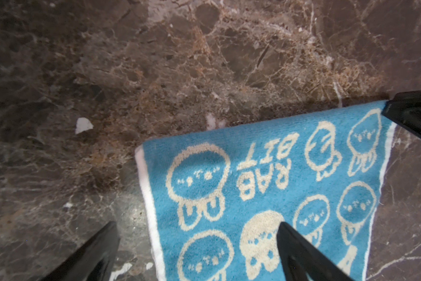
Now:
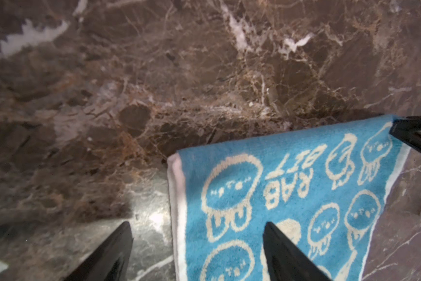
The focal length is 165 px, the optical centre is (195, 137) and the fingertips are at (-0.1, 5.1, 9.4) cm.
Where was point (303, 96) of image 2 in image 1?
[346, 34]
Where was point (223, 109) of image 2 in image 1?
[277, 27]
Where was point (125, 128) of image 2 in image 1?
[199, 23]
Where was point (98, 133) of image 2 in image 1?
[178, 22]
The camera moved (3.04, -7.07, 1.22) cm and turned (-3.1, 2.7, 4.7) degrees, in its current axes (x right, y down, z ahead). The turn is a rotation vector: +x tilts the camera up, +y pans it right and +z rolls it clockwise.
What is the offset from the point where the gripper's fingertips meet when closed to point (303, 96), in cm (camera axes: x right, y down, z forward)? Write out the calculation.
Match in image 1: (346, 34)
Lens distortion: small
With the camera's turn undone = (346, 34) rotated by (3.1, -2.7, -4.7) degrees = (328, 14)
Disparity in y = 14 - 96 = -82 px
Pixels from centre = 14 - 137 = -123 px
Depth = (focal length * move down - pixels from centre * move ahead) / disparity = (165 * (-7.07) - (-123) * 1.22) / (-82) = (-1166.55 - (-150.06)) / (-82) = -1016.49 / (-82) = 12.4 cm
Right of the camera: about 8.1 cm
Down from the camera: about -2.9 cm
From the fingertips = (right, down, depth) - fingertips = (8.1, -2.9, 12.4) - (-0.1, 5.1, 9.4) = (8.2, -8.0, 3.0) cm
Would the fingertips close on that exact spot? no
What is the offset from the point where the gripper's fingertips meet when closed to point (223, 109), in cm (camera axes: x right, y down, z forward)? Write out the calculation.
Match in image 1: (277, 27)
Lens distortion: small
With the camera's turn undone = (277, 27) rotated by (3.1, -2.7, -4.7) degrees = (261, 10)
Disparity in y = 10 - 109 = -99 px
Pixels from centre = 10 - 137 = -127 px
Depth = (focal length * move down - pixels from centre * move ahead) / disparity = (165 * (-7.07) - (-127) * 1.22) / (-99) = (-1166.55 - (-154.94)) / (-99) = -1011.61 / (-99) = 10.2 cm
Right of the camera: about 1.7 cm
Down from the camera: about -1.6 cm
From the fingertips = (right, down, depth) - fingertips = (1.7, -1.6, 10.2) - (-0.1, 5.1, 9.4) = (1.8, -6.7, 0.8) cm
Would the fingertips close on that exact spot? no
